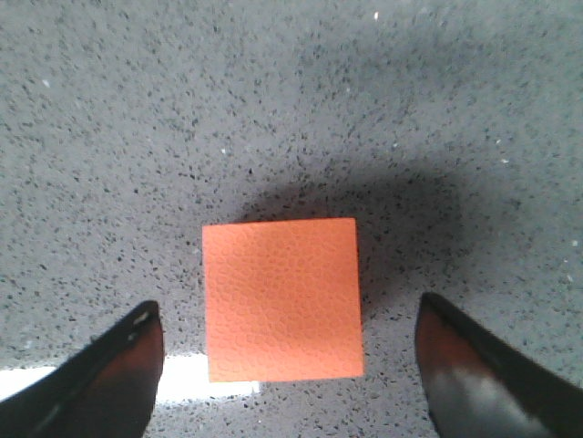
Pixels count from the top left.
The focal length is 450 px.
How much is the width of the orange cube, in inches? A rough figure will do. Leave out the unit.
2
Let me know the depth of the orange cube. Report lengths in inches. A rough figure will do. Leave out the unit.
7
